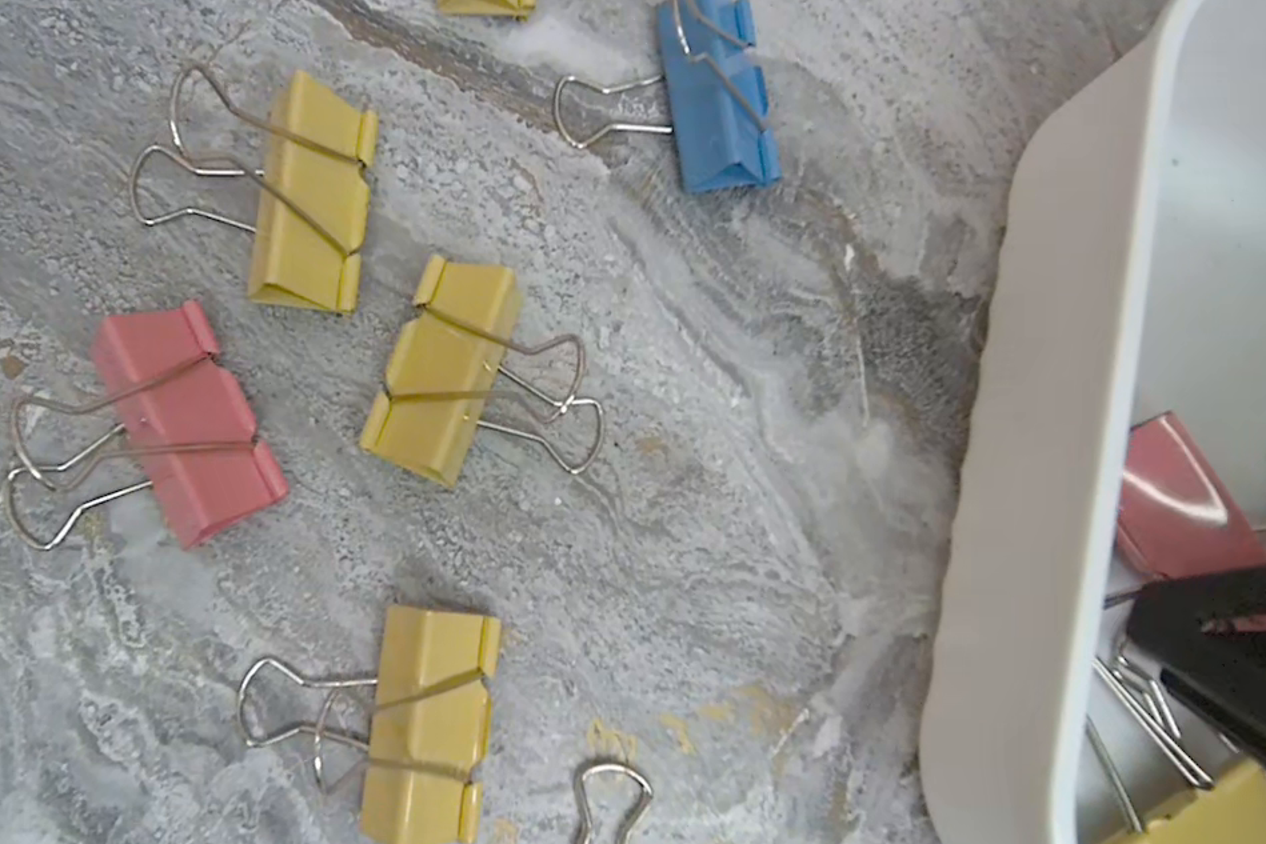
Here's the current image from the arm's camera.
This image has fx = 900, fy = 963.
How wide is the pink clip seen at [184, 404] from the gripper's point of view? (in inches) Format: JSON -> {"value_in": 1.1}
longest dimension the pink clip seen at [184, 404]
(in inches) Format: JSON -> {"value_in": 2.0}
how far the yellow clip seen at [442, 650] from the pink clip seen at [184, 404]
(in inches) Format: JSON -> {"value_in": 3.1}
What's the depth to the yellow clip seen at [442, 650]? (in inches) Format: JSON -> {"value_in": 8.2}
